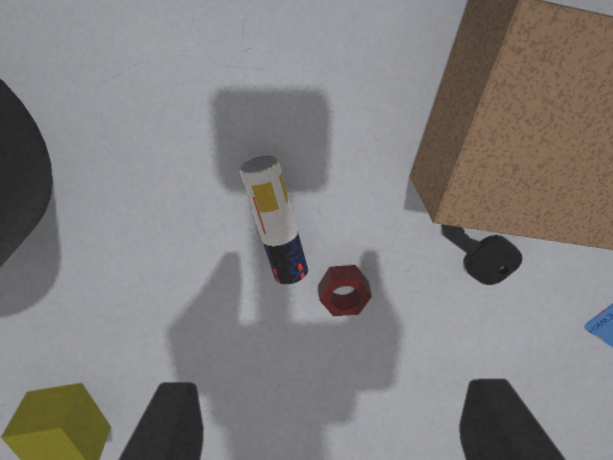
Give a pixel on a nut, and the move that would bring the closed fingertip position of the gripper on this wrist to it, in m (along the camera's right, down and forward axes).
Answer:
[347,300], offset (0.013, -0.002, 0.118)

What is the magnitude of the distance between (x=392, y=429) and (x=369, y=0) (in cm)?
21.6

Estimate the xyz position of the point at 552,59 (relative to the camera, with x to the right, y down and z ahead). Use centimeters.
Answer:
(6.4, -4.4, 12.3)

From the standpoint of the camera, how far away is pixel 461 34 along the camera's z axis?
0.486 feet

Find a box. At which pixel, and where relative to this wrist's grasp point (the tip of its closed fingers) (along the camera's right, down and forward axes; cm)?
[523, 125], offset (5.6, -6.2, 4.5)

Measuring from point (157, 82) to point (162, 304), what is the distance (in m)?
0.10

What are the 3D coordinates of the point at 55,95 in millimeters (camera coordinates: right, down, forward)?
(-84, -45, 159)

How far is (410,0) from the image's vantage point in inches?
5.79

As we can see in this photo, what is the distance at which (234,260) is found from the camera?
0.20 meters

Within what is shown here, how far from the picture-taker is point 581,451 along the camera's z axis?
0.913ft

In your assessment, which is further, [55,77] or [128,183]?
[128,183]

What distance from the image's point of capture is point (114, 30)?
149 mm

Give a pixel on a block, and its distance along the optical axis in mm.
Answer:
[58, 425], 212 mm

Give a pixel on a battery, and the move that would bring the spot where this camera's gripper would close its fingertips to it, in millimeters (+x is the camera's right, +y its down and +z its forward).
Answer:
(274, 218), offset (-16, -37, 83)

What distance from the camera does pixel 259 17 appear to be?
0.15m

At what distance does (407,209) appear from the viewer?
18.7 cm

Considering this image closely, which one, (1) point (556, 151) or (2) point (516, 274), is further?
(2) point (516, 274)

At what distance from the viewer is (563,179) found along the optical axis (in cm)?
14.2

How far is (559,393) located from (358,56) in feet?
0.68

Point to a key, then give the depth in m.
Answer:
(485, 255), 0.196 m

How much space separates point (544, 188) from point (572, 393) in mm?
161

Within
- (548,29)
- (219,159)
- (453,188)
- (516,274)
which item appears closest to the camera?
(548,29)
